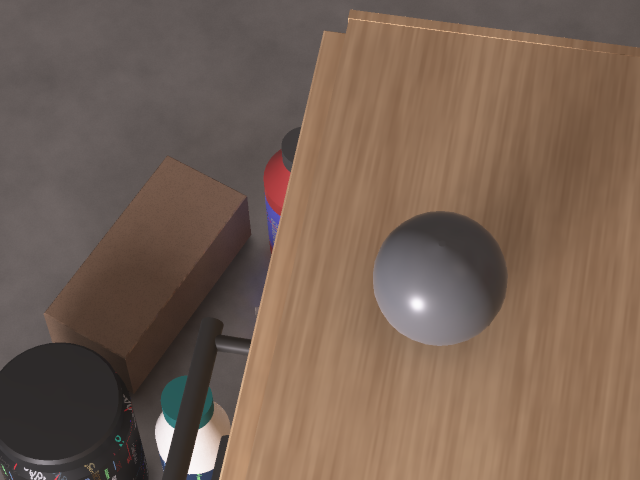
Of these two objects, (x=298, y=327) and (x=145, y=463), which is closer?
(x=298, y=327)

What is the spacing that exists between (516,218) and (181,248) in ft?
1.436

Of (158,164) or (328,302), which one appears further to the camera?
(158,164)

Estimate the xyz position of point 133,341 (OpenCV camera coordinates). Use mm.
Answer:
(-119, 65, 1200)

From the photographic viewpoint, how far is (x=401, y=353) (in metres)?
0.803

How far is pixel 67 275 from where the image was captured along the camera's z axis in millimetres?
1287

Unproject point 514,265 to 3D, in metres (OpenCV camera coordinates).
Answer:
(0.086, 0.011, 0.824)

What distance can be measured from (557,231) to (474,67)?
9.7 cm

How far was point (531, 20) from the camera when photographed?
4.560 feet

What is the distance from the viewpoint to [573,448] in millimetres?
778

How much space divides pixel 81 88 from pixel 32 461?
373 mm

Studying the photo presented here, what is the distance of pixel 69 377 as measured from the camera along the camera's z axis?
1108 mm

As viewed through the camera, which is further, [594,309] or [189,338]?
[189,338]

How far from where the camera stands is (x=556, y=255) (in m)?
0.826

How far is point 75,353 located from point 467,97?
352mm

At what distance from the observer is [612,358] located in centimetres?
79.9

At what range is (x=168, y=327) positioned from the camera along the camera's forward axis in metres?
1.238
